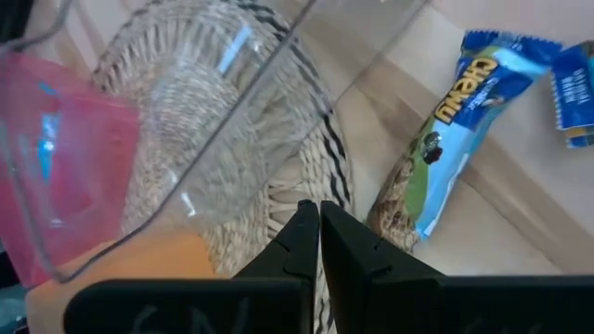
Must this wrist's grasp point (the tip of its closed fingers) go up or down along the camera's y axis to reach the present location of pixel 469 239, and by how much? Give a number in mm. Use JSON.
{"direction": "down", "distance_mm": 19}

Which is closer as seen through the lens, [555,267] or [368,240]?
[368,240]

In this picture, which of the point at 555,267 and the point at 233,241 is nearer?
the point at 555,267

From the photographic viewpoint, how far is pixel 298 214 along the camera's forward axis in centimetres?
9.1

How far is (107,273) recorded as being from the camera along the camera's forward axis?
221mm

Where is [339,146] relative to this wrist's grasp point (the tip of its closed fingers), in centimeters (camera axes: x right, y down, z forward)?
(1.7, -3.0, 7.7)

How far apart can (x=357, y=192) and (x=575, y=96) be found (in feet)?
0.349

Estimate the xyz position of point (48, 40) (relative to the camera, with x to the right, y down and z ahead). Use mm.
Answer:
(-357, -181, 435)

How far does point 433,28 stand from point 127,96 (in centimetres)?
29.0

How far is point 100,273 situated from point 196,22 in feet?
0.694

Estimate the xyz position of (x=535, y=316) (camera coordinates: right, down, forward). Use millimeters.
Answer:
(29, 18, 36)

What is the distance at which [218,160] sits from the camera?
0.240 metres

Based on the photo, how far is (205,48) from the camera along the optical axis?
24.7 centimetres

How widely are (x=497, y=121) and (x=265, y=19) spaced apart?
0.160 m

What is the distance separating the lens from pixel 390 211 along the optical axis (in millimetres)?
151

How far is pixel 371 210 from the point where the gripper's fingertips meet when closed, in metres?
0.062

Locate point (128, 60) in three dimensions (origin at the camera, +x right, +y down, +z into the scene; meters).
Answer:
(-0.172, -0.108, 0.310)

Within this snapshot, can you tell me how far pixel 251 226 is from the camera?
0.222m

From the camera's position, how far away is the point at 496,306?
0.115 feet

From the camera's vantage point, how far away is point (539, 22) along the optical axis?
13.5 cm

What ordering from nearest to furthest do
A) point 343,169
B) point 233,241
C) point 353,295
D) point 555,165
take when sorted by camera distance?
point 353,295, point 555,165, point 343,169, point 233,241

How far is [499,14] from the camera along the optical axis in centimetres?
14.3

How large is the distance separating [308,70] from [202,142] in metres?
0.109

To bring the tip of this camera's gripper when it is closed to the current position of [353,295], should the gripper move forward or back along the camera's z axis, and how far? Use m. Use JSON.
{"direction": "back", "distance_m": 0.040}

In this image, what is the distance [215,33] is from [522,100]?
21.1 cm

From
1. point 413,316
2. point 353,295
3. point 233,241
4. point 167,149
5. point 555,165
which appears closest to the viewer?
point 413,316
